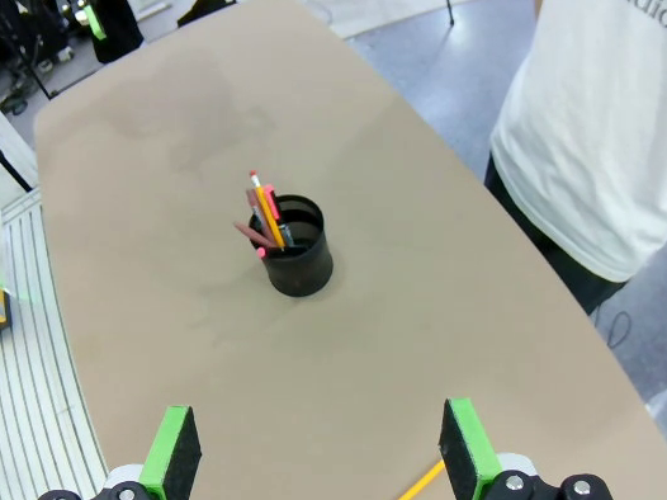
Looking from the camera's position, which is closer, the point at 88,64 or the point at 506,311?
the point at 506,311

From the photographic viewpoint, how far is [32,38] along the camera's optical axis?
7.706ft

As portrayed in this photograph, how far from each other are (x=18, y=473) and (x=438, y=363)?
70.5 cm

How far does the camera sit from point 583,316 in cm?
50.6

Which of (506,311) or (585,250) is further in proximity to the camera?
(585,250)

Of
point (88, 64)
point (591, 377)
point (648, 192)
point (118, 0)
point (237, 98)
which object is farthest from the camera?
point (88, 64)

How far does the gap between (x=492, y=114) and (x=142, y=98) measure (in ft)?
5.281

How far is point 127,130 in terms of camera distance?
0.736m

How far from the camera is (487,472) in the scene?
0.315 feet

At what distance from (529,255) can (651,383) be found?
1.179 metres

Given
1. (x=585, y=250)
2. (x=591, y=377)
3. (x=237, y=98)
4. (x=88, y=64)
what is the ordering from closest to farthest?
1. (x=591, y=377)
2. (x=585, y=250)
3. (x=237, y=98)
4. (x=88, y=64)

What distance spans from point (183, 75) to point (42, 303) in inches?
19.83

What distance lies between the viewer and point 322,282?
0.550 metres

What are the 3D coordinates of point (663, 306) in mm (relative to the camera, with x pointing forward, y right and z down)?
(1385, 1223, 182)

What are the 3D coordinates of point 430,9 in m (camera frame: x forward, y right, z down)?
(2.382, 0.568, -1.393)

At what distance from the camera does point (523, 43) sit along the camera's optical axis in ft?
7.157

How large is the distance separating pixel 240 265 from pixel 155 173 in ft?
0.759

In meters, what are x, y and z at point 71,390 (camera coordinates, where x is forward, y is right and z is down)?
(0.653, -0.435, 0.228)

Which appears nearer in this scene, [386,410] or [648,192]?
[386,410]

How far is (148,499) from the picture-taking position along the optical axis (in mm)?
89

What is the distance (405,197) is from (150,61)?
0.600 metres

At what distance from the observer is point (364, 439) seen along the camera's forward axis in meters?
0.467

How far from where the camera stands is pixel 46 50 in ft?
8.074
